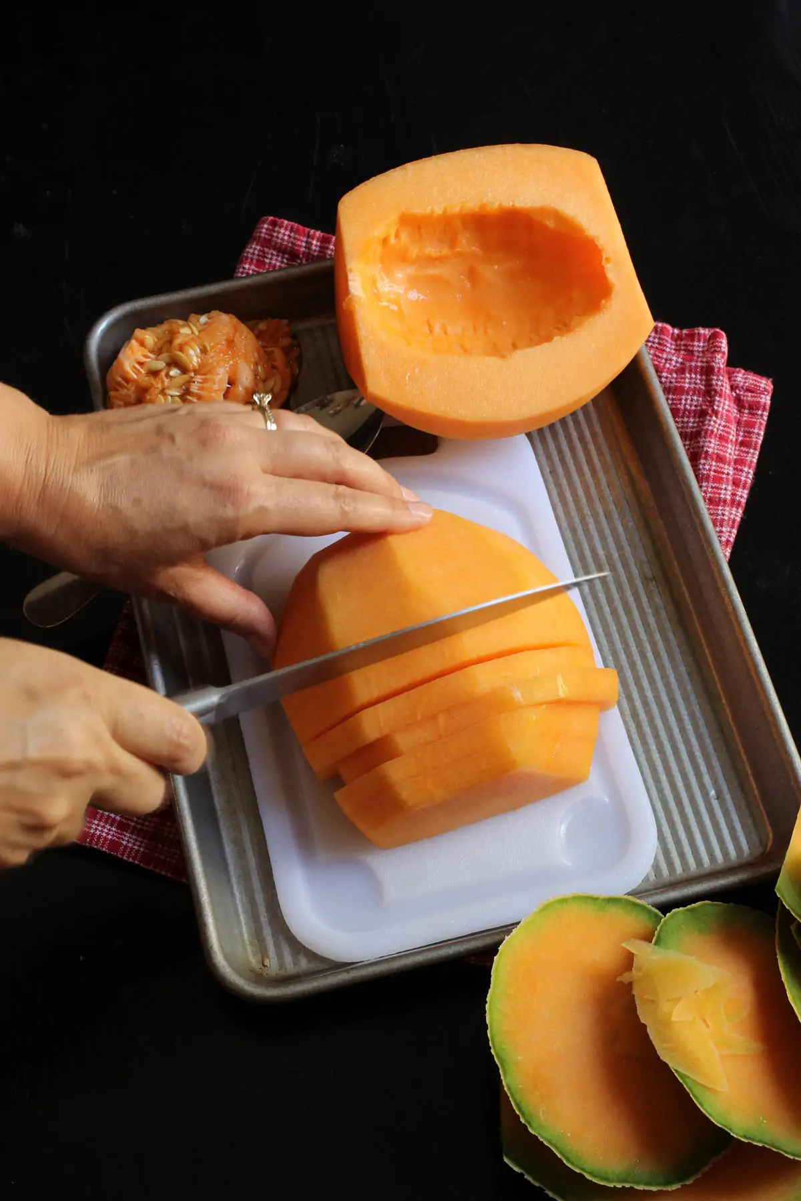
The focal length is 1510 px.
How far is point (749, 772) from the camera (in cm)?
76.0
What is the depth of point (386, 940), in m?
0.724
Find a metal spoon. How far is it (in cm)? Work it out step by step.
Location: (322, 410)
Opposite edges: (27, 615), (369, 402)
Span in pixels = sqrt((369 - 27)^2 + (615 - 402)^2) = 403 px
Actual span: about 21.1 cm
Distance = focal length * actual span / span in pixels = 1510 * 21.1 / 403 = 79.1 cm
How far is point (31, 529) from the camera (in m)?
0.680
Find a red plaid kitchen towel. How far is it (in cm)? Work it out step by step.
Location: (699, 424)
Opposite edges: (89, 813), (723, 352)
Span in pixels = sqrt((723 - 89)^2 + (813 - 352)^2) = 784 px
Actual span: about 43.1 cm
Distance = focal length * actual span / span in pixels = 1510 * 43.1 / 784 = 83.0 cm
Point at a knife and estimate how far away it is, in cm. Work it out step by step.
Location: (359, 654)
Opposite edges: (190, 712), (604, 572)
Span in pixels = sqrt((604 - 190)^2 + (712 - 572)^2) = 437 px
Actual span: about 19.7 cm
Distance = focal length * actual span / span in pixels = 1510 * 19.7 / 437 = 68.1 cm
